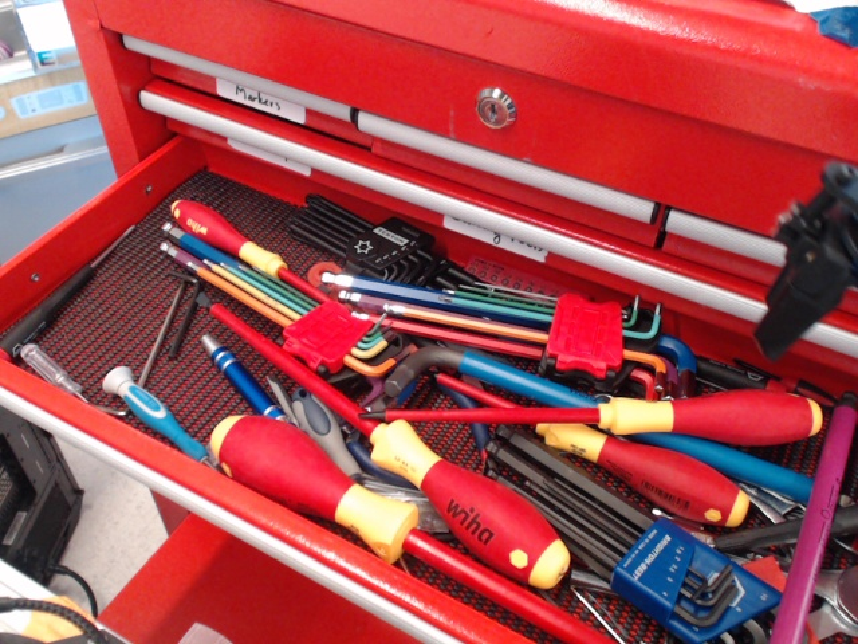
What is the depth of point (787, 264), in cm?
27.9
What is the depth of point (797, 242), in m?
0.254
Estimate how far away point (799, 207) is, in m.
0.255
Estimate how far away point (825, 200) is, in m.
0.243
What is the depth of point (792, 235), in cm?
25.3
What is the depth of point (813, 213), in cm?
24.8
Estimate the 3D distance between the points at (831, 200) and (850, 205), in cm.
0.7
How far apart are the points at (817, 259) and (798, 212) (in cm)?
1.7
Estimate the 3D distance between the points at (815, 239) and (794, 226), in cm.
0.8
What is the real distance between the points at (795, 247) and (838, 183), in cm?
2.6
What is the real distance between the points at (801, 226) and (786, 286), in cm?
2.0
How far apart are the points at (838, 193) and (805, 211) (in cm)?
1.4
